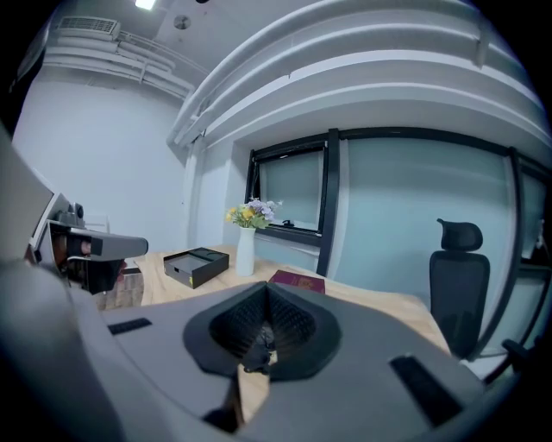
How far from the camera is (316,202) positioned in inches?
45.94

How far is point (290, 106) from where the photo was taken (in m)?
0.846

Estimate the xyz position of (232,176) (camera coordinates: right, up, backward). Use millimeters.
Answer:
(-396, 453, -1288)

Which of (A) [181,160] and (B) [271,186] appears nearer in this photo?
(B) [271,186]

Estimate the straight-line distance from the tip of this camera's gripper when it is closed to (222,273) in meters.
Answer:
0.585

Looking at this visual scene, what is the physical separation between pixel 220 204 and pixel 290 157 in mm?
888

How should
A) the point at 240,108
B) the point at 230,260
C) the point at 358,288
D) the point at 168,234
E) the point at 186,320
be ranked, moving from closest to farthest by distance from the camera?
the point at 186,320 → the point at 358,288 → the point at 230,260 → the point at 240,108 → the point at 168,234

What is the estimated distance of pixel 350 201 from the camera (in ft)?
3.004

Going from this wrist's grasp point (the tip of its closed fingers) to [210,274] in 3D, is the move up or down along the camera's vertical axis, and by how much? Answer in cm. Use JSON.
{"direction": "down", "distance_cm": 18.4}

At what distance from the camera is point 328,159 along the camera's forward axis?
939 mm

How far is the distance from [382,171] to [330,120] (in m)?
0.538

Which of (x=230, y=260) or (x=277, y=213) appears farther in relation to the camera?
(x=277, y=213)

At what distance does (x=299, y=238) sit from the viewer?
3.552 feet

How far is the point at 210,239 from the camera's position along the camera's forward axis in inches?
56.39

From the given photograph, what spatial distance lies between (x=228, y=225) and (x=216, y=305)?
132.7cm

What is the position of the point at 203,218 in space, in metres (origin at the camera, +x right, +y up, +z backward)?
(-0.853, 0.016, -1.564)

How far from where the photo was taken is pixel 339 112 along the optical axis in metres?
0.676

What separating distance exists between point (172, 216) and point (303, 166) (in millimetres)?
1853

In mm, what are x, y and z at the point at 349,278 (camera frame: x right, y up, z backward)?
(635, -468, -899)

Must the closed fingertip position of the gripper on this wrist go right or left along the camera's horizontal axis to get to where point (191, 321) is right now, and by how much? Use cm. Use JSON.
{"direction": "left", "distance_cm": 3.0}

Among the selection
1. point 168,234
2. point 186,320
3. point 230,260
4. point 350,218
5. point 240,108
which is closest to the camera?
point 186,320

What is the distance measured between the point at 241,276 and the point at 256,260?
0.251 m

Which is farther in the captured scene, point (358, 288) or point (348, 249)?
point (348, 249)

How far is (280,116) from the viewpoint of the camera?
88.4cm

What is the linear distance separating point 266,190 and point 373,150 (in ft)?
3.724

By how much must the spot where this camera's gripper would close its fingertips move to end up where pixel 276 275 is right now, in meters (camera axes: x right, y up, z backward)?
(0.033, -0.195, -0.445)

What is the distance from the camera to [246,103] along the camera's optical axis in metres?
0.956
